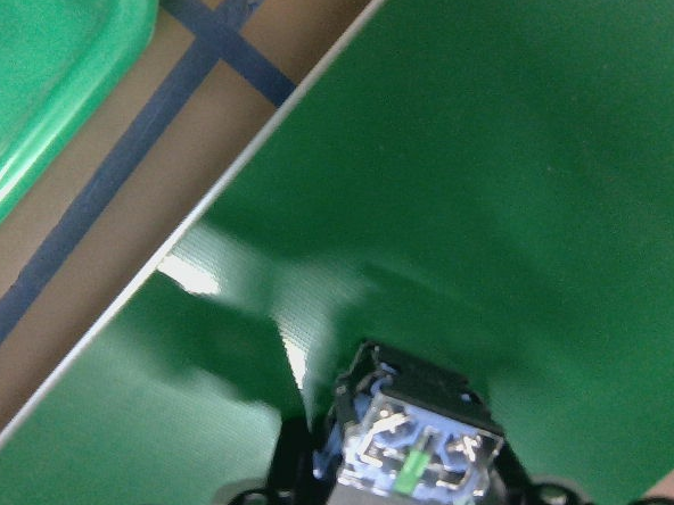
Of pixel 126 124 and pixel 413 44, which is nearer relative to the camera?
pixel 413 44

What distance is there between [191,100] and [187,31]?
0.022 metres

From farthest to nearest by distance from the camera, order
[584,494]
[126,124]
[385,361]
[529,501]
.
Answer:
[126,124] > [584,494] > [385,361] > [529,501]

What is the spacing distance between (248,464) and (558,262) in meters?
0.098

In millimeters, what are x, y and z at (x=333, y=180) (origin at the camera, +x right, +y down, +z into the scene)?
(-1, -17, 124)

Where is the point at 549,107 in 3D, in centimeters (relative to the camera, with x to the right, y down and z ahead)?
(4.9, -3.3, 12.1)

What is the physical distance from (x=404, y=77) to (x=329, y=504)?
3.68 inches

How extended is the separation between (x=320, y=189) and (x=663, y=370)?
0.344 ft

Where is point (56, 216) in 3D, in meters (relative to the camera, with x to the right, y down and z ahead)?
(-0.101, -0.013, 0.192)

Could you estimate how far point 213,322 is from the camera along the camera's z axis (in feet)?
0.435

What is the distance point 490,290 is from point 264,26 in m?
0.114

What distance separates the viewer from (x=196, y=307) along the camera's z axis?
0.430ft

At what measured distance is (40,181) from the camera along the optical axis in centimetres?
18.8

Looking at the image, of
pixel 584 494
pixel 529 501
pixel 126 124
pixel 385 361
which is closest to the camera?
pixel 529 501

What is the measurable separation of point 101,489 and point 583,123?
0.156 m

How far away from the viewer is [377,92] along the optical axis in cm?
11.9

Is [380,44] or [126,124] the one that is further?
[126,124]

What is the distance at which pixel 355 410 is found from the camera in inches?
4.61

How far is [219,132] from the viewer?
0.613 ft

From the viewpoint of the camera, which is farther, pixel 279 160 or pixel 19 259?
pixel 19 259

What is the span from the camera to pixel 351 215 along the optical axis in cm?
12.6

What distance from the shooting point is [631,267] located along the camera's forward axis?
0.133 m

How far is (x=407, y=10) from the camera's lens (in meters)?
0.114
